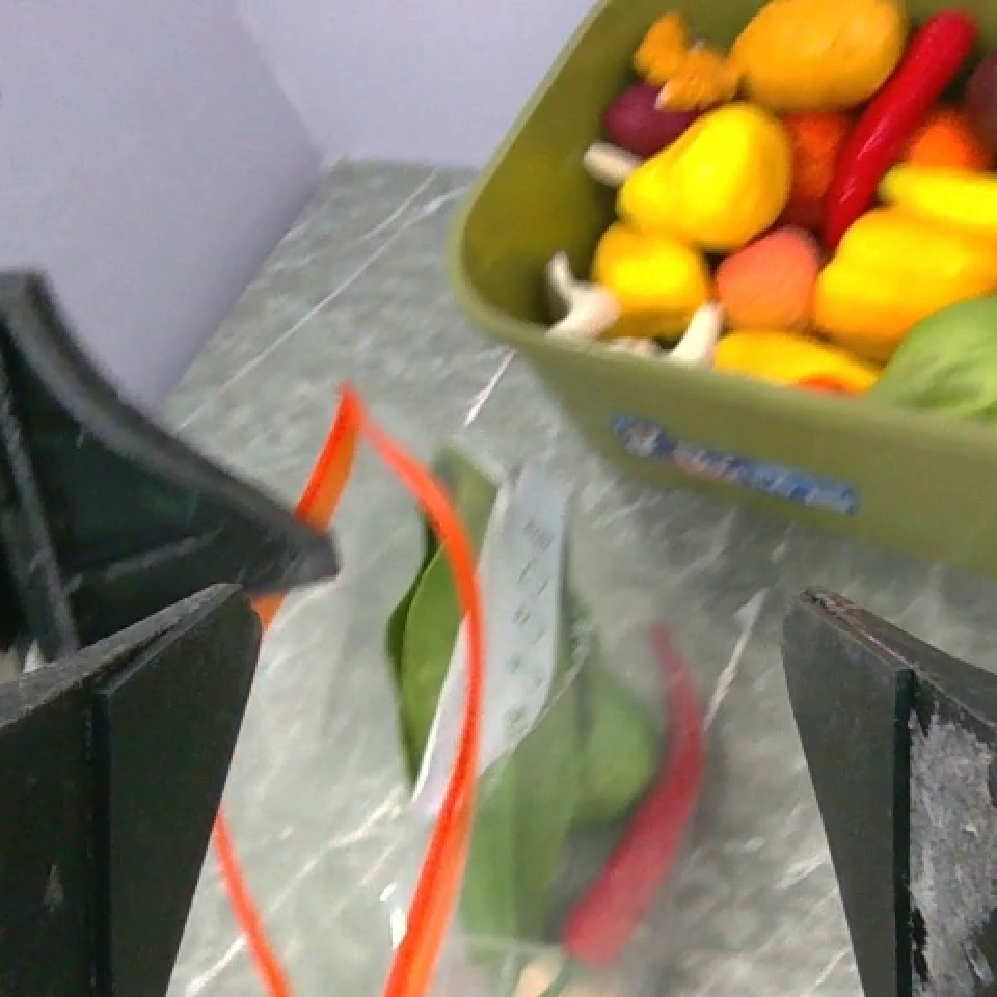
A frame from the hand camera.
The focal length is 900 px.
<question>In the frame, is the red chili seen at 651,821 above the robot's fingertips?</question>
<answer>No.</answer>
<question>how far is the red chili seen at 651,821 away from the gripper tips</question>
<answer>30.1 centimeters.</answer>
